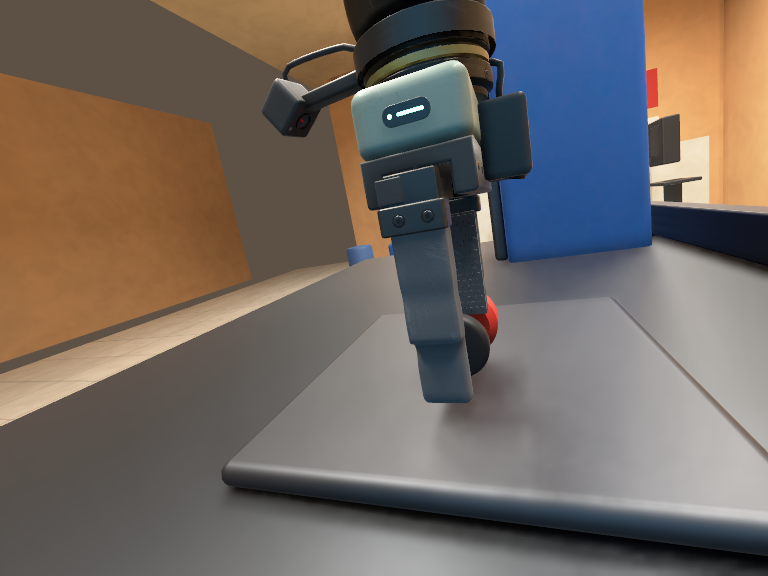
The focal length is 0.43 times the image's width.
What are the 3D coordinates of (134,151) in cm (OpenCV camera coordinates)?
(-534.4, -292.3, 749.9)

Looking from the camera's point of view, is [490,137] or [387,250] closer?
[490,137]

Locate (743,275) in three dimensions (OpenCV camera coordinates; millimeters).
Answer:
(456, -16, 444)

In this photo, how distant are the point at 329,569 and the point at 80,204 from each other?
856.5 cm

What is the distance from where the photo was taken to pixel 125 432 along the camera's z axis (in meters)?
0.338

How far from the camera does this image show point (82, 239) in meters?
6.425

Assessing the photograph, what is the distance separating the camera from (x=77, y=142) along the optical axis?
6.513 meters

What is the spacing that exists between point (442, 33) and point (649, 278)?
513mm

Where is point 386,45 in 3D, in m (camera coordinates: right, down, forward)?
(0.001, -0.104, 0.151)

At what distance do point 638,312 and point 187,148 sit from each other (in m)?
10.465

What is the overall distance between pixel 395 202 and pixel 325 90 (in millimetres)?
111

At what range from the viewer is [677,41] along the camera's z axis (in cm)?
600.5

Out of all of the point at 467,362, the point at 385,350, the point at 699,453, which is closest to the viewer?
the point at 467,362

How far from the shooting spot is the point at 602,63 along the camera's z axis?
0.661 meters

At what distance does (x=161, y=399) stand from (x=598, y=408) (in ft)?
1.417

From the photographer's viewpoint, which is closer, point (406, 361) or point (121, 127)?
point (406, 361)

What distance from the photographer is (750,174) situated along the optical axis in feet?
18.167

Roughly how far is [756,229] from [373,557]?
2.045 feet

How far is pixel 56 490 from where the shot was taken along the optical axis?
0.872 ft

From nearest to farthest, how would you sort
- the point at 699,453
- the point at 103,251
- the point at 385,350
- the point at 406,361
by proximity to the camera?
the point at 699,453, the point at 406,361, the point at 385,350, the point at 103,251

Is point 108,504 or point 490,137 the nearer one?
point 490,137

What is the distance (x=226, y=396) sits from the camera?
376 millimetres

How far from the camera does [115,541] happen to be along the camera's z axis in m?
0.205
